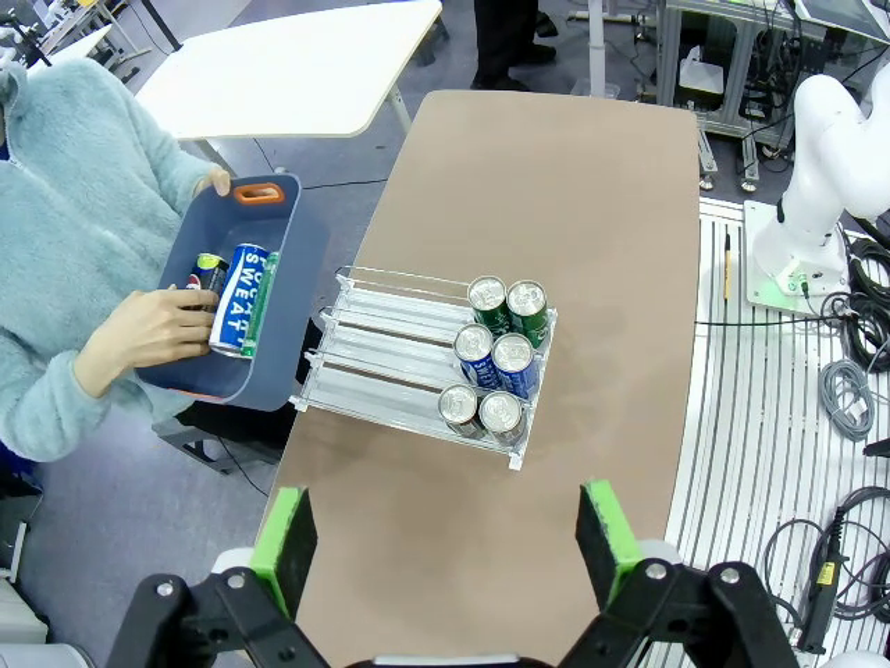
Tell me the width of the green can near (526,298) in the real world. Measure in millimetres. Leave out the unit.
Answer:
45
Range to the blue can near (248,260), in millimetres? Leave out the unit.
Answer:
579
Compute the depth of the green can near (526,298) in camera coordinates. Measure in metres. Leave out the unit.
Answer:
0.637
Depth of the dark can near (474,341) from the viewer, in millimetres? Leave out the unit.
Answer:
629
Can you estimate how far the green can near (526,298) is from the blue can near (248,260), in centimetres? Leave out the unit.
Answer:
35.4
